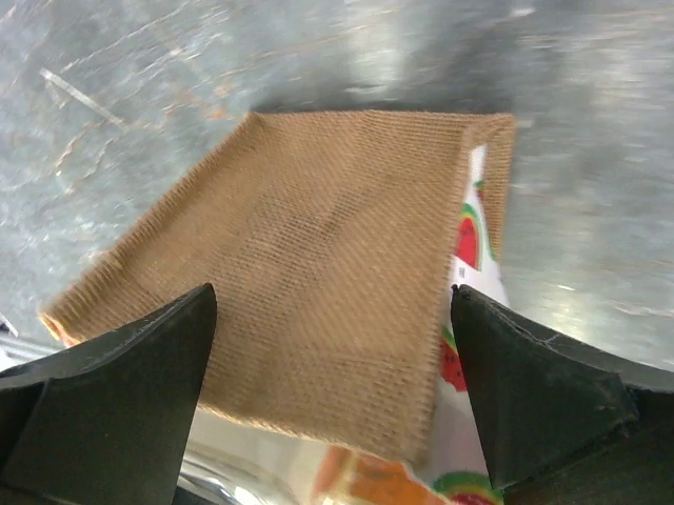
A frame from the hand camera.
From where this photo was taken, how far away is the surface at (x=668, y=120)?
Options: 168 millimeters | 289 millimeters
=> 168 millimeters
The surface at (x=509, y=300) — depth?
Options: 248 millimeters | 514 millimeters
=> 248 millimeters
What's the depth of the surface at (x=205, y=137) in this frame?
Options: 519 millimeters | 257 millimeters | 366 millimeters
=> 257 millimeters
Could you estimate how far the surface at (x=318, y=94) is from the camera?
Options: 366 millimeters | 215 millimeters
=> 215 millimeters
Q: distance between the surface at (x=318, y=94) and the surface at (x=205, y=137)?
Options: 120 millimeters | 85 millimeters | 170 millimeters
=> 85 millimeters
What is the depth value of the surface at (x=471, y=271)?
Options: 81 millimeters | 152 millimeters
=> 152 millimeters
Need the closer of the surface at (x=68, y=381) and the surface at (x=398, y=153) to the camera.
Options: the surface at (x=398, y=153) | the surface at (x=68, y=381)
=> the surface at (x=68, y=381)
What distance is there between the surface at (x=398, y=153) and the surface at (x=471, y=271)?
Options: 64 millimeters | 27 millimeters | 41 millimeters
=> 64 millimeters
